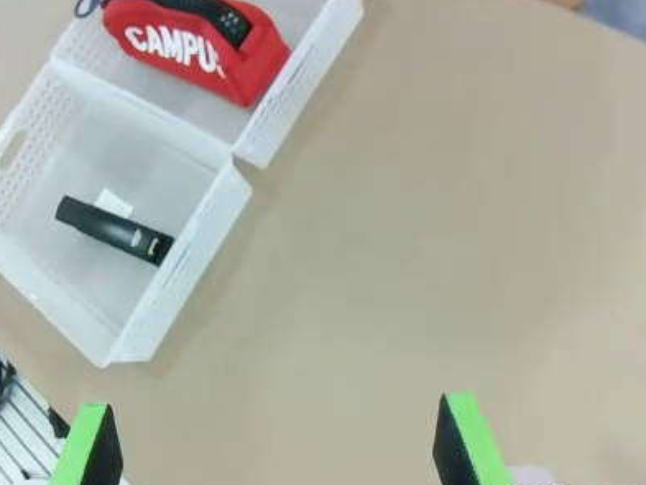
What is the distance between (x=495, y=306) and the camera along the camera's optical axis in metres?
0.463

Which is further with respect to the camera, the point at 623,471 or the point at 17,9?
the point at 17,9

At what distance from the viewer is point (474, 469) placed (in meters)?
0.109

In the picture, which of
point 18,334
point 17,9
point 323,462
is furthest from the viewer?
point 17,9

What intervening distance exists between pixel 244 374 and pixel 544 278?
0.267m

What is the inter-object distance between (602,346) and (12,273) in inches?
21.36

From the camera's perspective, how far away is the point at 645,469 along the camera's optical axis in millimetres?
392

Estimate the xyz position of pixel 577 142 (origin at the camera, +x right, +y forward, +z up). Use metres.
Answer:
(0.219, 0.476, 0.085)

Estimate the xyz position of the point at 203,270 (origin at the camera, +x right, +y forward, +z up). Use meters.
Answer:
(-0.110, 0.541, -0.026)

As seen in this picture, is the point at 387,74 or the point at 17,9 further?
the point at 17,9

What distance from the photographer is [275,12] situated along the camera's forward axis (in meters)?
0.604

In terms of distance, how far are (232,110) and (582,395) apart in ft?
1.371

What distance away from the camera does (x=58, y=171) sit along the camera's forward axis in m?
0.641

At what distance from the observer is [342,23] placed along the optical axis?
540mm

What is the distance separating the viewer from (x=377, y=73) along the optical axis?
1.803 ft

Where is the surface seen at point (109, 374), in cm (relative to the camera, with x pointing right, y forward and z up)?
(-20.9, 55.3, -13.1)

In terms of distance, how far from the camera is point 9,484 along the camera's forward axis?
2.341ft

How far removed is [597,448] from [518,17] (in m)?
0.385

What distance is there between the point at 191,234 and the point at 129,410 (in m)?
0.191

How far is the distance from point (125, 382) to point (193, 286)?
11.8 cm

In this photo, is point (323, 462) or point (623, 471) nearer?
point (623, 471)

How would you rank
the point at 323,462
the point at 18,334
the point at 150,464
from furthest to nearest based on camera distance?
1. the point at 18,334
2. the point at 150,464
3. the point at 323,462

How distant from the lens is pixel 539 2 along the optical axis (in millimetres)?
518
